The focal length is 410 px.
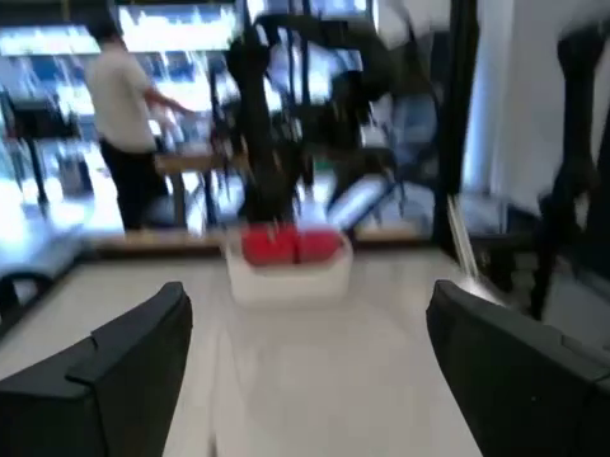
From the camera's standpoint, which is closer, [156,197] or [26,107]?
[156,197]

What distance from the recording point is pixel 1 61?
9.912ft

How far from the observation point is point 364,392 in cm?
45.6

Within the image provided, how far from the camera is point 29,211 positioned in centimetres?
345.4

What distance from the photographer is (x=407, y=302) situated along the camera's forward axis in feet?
2.13

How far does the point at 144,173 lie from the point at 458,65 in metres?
1.74

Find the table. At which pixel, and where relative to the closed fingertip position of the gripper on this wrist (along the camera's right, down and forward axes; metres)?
(301, 310), offset (-0.007, 0.104, 0.517)

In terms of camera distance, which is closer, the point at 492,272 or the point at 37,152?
the point at 492,272

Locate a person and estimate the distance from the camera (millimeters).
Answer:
(128,116), 1992 millimeters

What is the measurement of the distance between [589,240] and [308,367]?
25.35 inches

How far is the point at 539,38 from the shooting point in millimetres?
2672

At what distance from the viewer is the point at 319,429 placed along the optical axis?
1.330 ft

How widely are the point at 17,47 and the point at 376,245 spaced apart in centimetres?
346.2

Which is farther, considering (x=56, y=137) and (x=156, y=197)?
(x=56, y=137)

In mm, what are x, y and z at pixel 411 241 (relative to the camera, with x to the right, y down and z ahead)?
(216, 28, 869)

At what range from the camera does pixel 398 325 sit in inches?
23.07

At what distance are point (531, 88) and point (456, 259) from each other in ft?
8.11

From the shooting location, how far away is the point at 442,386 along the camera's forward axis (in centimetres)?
46.8

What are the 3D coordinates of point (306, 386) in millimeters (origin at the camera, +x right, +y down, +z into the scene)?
(1, 179, 466)
